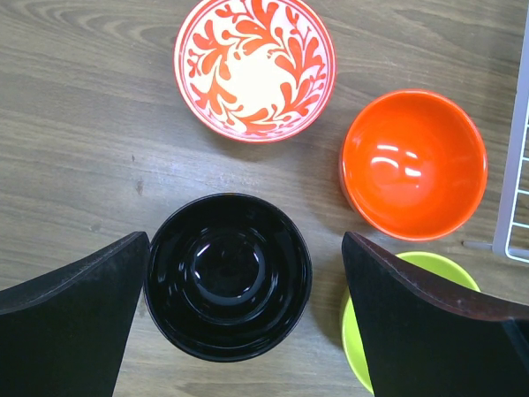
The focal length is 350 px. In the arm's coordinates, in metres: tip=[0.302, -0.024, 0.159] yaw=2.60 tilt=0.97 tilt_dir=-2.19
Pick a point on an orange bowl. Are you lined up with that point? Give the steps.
Orange bowl: pixel (412, 162)
Going straight down, the gripper lands at: (233, 235)
Gap right in the picture: about 0.146 m
Gap up in the picture: about 0.058 m
Picture right, in the arm's axes = (cos(yaw), sin(yaw)) = (cos(2.60), sin(2.60)) = (-0.857, 0.516)
Picture up, in the arm's axes = (-sin(yaw), cos(yaw)) = (-0.516, -0.857)
Move = gap right * picture right + gap up * picture up = 0.146 * (-0.857, 0.516) + 0.058 * (-0.516, -0.857) = (-0.155, 0.026) m
Goal = tip + move = (0.302, -0.024) + (-0.155, 0.026) = (0.147, 0.002) m
Length of the move = sqrt((-0.155)^2 + 0.026^2) = 0.157 m
Lined up (within 0.02 m)? 0.157 >= 0.02, so no
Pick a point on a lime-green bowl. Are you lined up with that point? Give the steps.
Lime-green bowl: pixel (432, 263)
Going straight down, the gripper lands at: (233, 235)
Gap right in the picture: about 0.149 m
Gap up in the picture: about -0.021 m
Picture right, in the arm's axes = (cos(yaw), sin(yaw)) = (cos(2.60), sin(2.60)) = (-0.857, 0.516)
Picture up, in the arm's axes = (-sin(yaw), cos(yaw)) = (-0.516, -0.857)
Move = gap right * picture right + gap up * picture up = 0.149 * (-0.857, 0.516) + (-0.021) * (-0.516, -0.857) = (-0.117, 0.095) m
Goal = tip + move = (0.302, -0.024) + (-0.117, 0.095) = (0.185, 0.071) m
Length of the move = sqrt((-0.117)^2 + 0.095^2) = 0.151 m
Lined up (within 0.02 m)? 0.151 >= 0.02, so no
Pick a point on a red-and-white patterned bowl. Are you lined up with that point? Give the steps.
Red-and-white patterned bowl: pixel (255, 55)
Going straight down, the gripper lands at: (233, 235)
Gap right in the picture: about 0.017 m
Gap up in the picture: about 0.146 m
Picture right, in the arm's axes = (cos(yaw), sin(yaw)) = (cos(2.60), sin(2.60)) = (-0.857, 0.516)
Picture up, in the arm's axes = (-sin(yaw), cos(yaw)) = (-0.516, -0.857)
Move = gap right * picture right + gap up * picture up = 0.017 * (-0.857, 0.516) + 0.146 * (-0.516, -0.857) = (-0.090, -0.116) m
Goal = tip + move = (0.302, -0.024) + (-0.090, -0.116) = (0.212, -0.140) m
Length of the move = sqrt((-0.090)^2 + (-0.116)^2) = 0.147 m
Lined up (within 0.02 m)? 0.147 >= 0.02, so no
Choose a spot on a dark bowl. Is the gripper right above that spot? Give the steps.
Dark bowl: pixel (228, 280)
Going straight down, the gripper lands at: (233, 235)
Gap right in the picture: about -0.003 m
Gap up in the picture: about -0.036 m
Picture right, in the arm's axes = (cos(yaw), sin(yaw)) = (cos(2.60), sin(2.60)) = (-0.857, 0.516)
Picture up, in the arm's axes = (-sin(yaw), cos(yaw)) = (-0.516, -0.857)
Move = gap right * picture right + gap up * picture up = -0.003 * (-0.857, 0.516) + (-0.036) * (-0.516, -0.857) = (0.021, 0.029) m
Goal = tip + move = (0.302, -0.024) + (0.021, 0.029) = (0.323, 0.005) m
Length of the move = sqrt(0.021^2 + 0.029^2) = 0.036 m
Lined up (within 0.02 m)? 0.036 >= 0.02, so no
